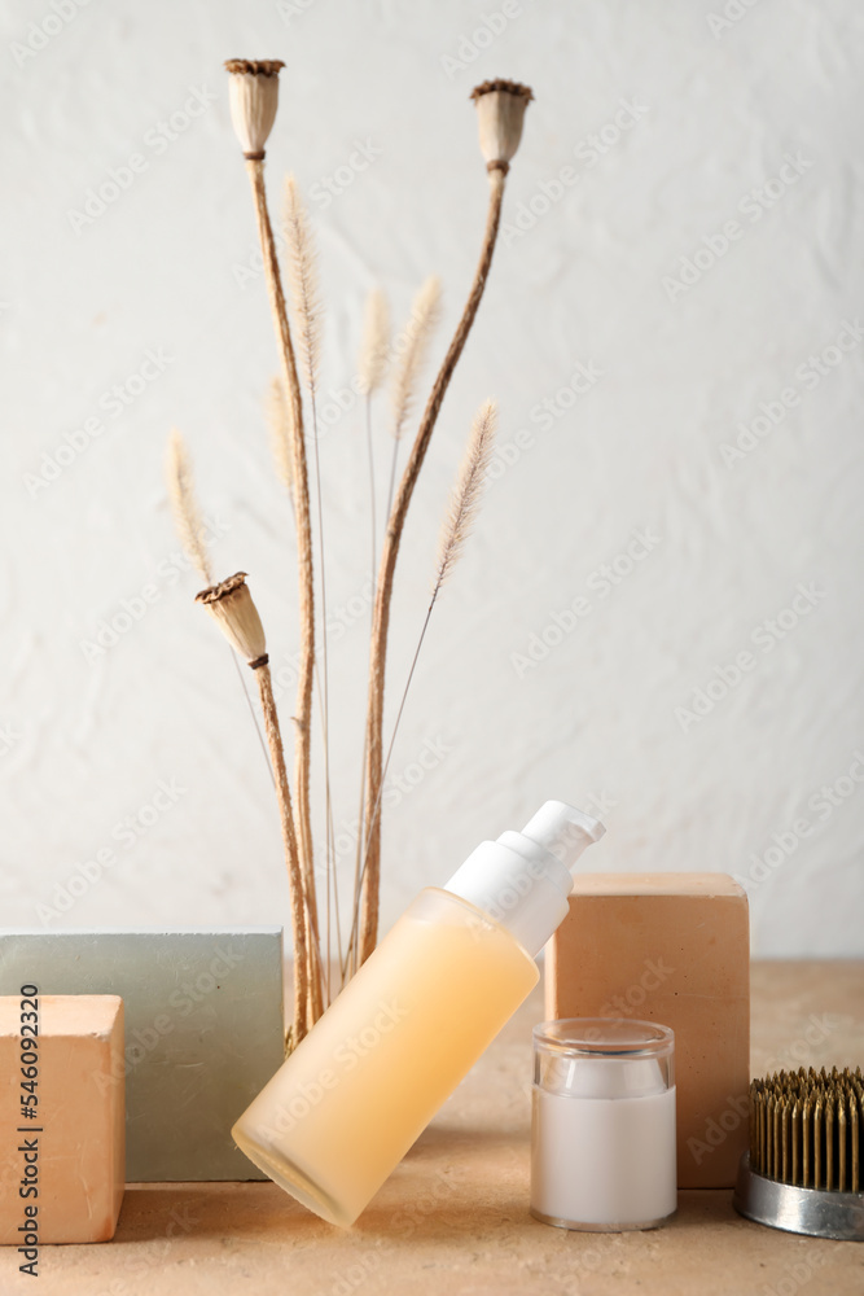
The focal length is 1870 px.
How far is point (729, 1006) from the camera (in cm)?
53.6
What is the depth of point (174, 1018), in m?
0.54
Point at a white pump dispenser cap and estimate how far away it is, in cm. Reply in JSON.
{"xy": [529, 872], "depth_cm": 50.0}
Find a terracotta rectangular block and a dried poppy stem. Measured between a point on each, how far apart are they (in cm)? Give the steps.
Terracotta rectangular block: at (670, 988), depth: about 53.5 cm
Dried poppy stem: at (251, 138), depth: about 58.3 cm
Gap across the image: about 28.5 cm
Depth gap = 58.3 - 53.5 = 4.8 cm
Distance = sqrt(gap across the image^2 + depth gap^2) = sqrt(28.5^2 + 4.8^2) = 28.9 cm
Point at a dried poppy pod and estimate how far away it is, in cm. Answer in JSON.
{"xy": [253, 101], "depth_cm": 57.9}
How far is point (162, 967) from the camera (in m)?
0.54
